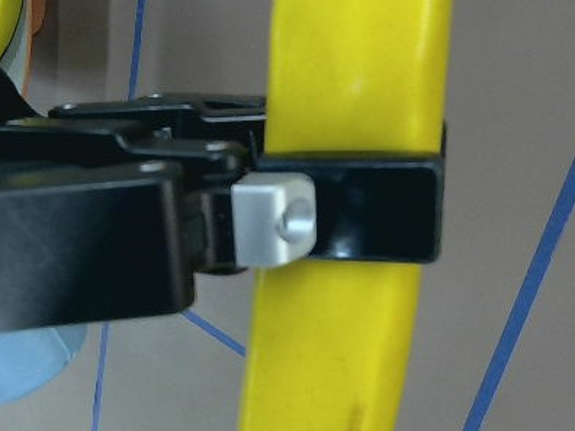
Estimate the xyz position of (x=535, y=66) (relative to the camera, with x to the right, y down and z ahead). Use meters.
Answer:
(0.144, -0.087, 0.411)

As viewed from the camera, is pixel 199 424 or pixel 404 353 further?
pixel 199 424

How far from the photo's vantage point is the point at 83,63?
0.681 m

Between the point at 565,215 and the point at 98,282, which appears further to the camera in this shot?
the point at 565,215

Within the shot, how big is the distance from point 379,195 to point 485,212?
333 mm

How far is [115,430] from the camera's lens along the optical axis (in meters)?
0.763

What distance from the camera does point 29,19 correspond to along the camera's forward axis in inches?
25.71

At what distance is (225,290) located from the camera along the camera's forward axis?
60.7cm

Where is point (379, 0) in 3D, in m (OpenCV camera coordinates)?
(0.017, -0.039, 0.126)

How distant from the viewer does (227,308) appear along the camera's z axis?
2.000 ft

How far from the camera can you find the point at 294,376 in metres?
0.148

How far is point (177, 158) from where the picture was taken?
136 millimetres

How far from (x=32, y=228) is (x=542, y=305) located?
38.3cm

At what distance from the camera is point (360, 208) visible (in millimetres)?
131

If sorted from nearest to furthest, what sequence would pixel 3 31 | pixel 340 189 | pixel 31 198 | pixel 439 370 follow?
1. pixel 31 198
2. pixel 340 189
3. pixel 439 370
4. pixel 3 31

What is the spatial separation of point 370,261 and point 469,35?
33.5 centimetres

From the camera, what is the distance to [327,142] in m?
0.139

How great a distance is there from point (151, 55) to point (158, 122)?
0.459 metres

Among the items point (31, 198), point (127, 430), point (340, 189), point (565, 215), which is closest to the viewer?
point (31, 198)

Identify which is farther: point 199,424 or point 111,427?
point 111,427

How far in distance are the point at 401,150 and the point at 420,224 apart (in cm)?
1.5

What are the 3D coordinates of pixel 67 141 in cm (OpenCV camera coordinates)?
(-5.0, -1.7, 14.9)

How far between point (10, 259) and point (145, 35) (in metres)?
0.541
